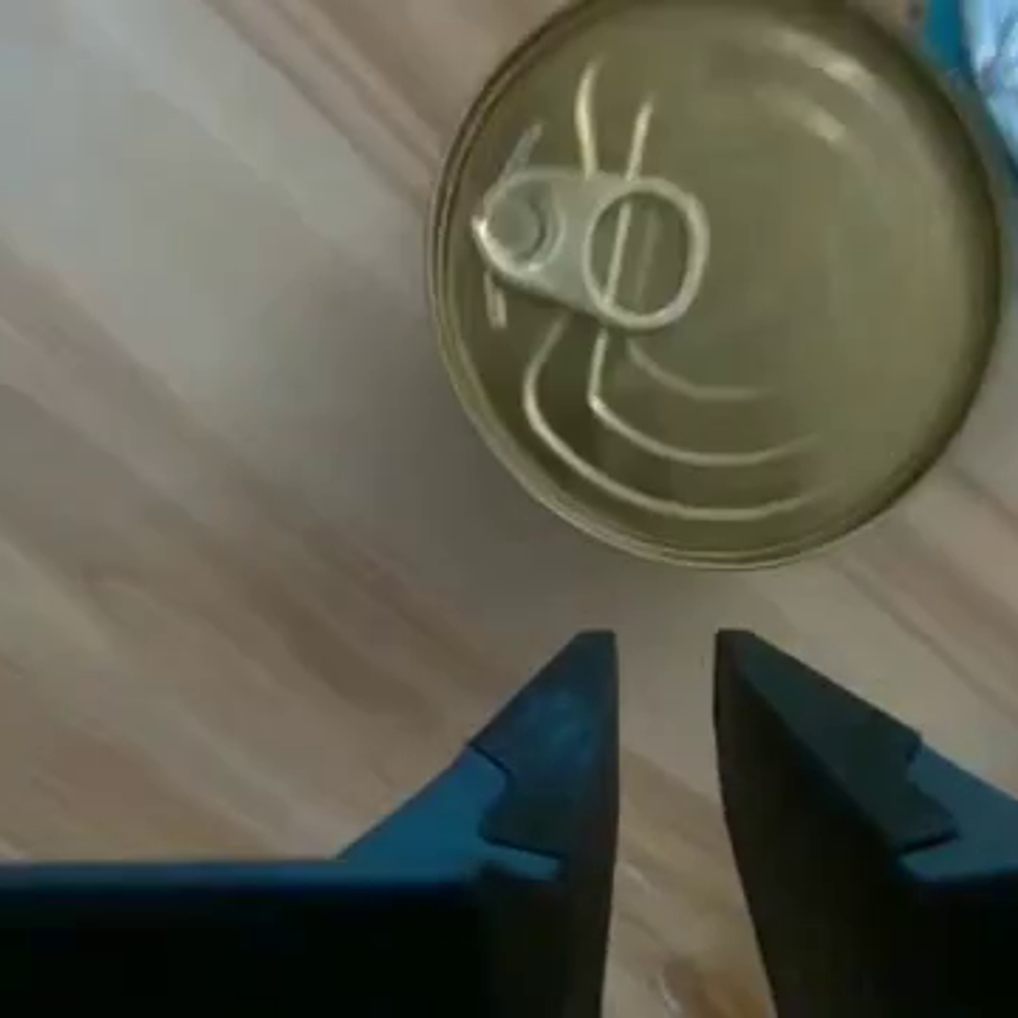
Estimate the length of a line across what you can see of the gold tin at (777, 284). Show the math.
Actual span ≈ 8.7 cm
Edge pixels: (428, 284), (1005, 284)
Span in the image = 1005 - 428 = 577 px
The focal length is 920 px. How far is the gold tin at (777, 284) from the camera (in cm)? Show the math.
Depth = focal length · actual span / span in the image = 920 · 8.7 / 577 = 13.9 cm
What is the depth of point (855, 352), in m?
0.139
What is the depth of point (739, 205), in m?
0.136
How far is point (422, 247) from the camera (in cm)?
15.9
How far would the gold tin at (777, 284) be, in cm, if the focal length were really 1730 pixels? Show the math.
Depth = focal length · actual span / span in the image = 1730 · 8.7 / 577 = 26.1 cm
